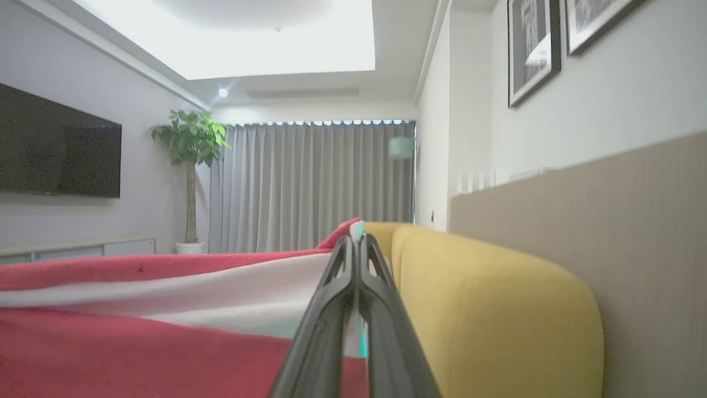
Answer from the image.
camera depth of the surface at 82,181:
2.20 m.
camera depth of the surface at 89,176:
2.26 m.
camera depth of the surface at 176,85:
3.34 m.
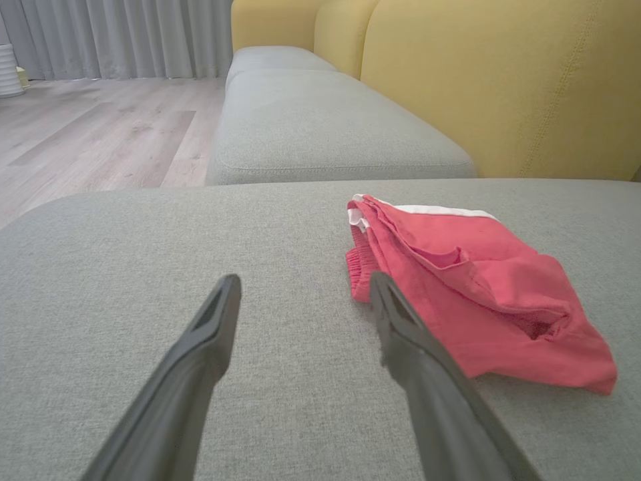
camera depth of the surface at 475,362:
0.19 m.
camera depth of the surface at 502,176:
0.71 m.
camera depth of the surface at 27,384:
0.19 m.
